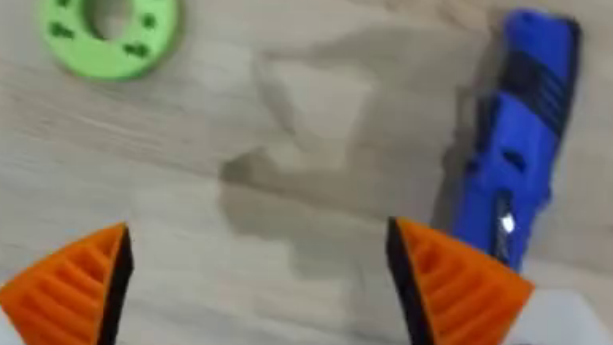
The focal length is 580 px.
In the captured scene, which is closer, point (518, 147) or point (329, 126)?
point (518, 147)

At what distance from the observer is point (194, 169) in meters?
0.400

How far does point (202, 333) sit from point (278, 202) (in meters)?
0.113

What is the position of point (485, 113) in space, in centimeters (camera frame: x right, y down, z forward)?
(10.9, -3.6, 37.1)

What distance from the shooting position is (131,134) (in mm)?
395

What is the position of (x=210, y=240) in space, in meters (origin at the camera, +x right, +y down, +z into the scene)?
(-0.069, 0.049, 0.407)

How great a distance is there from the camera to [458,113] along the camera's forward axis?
0.397 meters

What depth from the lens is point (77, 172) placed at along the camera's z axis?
15.70 inches

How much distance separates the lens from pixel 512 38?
36.5 cm

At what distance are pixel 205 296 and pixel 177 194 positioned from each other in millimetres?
77

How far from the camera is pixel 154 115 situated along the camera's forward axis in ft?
1.293

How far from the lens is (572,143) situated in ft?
1.314

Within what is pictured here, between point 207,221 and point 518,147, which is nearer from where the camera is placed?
point 518,147

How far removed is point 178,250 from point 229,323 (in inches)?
2.57

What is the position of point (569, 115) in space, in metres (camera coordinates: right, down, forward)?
(0.158, -0.034, 0.371)

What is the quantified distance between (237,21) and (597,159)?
0.254m

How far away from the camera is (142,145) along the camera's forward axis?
15.62 inches

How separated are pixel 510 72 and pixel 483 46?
0.116 ft

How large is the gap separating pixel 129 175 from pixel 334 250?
0.153 m

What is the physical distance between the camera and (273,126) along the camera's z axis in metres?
0.396

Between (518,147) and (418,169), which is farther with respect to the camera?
(418,169)
